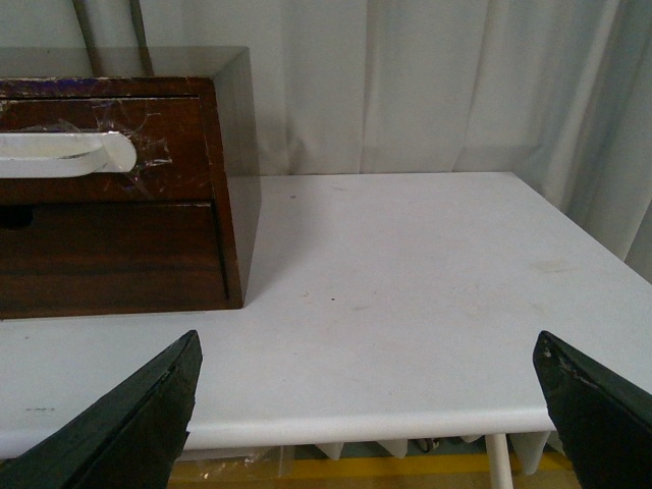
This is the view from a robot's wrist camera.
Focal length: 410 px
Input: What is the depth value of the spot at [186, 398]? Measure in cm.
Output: 9.1cm
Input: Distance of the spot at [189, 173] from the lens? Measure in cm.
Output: 31.4cm
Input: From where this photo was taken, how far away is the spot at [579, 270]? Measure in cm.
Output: 45.9cm
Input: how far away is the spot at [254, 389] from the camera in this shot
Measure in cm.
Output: 31.8cm
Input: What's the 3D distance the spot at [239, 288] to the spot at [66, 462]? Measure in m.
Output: 0.325m
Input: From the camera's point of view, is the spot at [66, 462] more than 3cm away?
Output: yes
